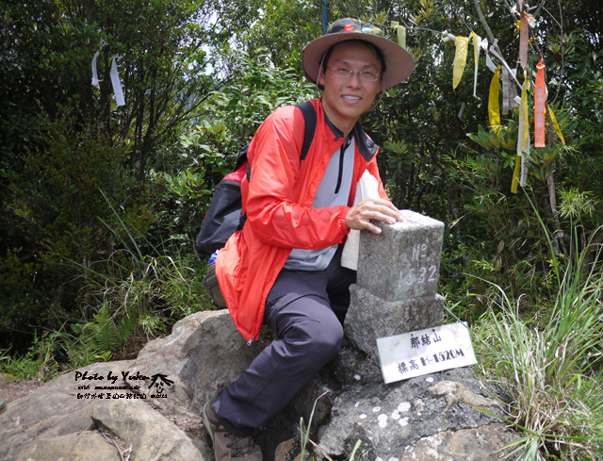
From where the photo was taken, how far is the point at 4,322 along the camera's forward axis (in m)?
3.67

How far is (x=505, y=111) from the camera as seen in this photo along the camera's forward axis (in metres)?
3.18

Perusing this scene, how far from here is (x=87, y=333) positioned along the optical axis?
3.68m

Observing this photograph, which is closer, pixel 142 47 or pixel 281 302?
pixel 281 302

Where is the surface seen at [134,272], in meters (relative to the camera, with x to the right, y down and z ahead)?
(-1.43, 0.36, 3.97)

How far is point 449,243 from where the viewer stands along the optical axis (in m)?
4.01

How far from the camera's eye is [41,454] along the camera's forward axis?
7.09ft

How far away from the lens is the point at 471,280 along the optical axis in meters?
3.43

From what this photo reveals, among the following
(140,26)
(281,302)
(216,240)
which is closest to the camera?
(281,302)

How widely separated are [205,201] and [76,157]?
43.9 inches

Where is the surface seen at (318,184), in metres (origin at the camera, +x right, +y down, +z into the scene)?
(0.09, -0.24, 2.43)

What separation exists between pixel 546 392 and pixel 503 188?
1.89 m

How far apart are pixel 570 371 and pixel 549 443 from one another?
47 centimetres

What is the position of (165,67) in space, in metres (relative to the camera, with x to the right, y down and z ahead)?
(-1.30, -1.55, 4.43)

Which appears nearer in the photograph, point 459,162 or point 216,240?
point 216,240

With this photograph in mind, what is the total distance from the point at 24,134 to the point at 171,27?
1.60 m

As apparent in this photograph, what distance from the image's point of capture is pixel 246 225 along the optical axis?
247 cm

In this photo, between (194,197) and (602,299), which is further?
(194,197)

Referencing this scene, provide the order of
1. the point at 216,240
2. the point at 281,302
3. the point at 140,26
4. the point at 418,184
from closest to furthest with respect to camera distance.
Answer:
1. the point at 281,302
2. the point at 216,240
3. the point at 140,26
4. the point at 418,184

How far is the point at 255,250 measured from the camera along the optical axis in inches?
92.2

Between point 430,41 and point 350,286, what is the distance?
261cm

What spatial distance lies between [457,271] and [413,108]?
150 centimetres

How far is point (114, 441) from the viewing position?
7.41 feet
